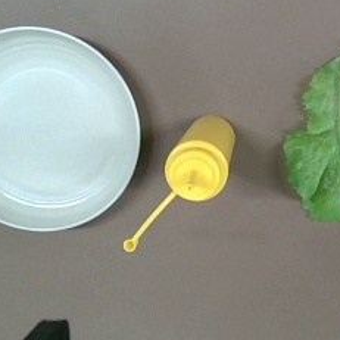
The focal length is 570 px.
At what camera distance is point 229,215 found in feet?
1.930

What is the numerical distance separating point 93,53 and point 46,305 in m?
0.275

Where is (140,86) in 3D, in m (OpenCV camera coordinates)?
(-0.027, -0.083, 0.571)

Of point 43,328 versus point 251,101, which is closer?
point 43,328

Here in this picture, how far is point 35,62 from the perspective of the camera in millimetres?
577

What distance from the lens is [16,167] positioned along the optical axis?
60.8 centimetres

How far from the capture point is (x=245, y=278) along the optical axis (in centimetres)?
60.2

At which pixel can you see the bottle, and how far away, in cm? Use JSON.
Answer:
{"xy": [200, 157], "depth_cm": 42.6}

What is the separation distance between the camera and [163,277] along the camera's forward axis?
61.7 centimetres

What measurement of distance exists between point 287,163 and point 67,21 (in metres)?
0.254

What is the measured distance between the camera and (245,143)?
1.861ft

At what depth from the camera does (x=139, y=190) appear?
598mm

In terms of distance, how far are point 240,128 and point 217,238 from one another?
4.67 inches

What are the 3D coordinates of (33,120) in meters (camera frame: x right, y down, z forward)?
(-0.131, -0.050, 0.594)

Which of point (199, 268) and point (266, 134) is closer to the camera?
point (266, 134)

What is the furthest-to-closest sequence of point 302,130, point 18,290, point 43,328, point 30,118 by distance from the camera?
point 18,290
point 30,118
point 302,130
point 43,328

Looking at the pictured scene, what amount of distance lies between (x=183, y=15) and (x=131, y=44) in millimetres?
58

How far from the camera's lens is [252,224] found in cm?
58.6
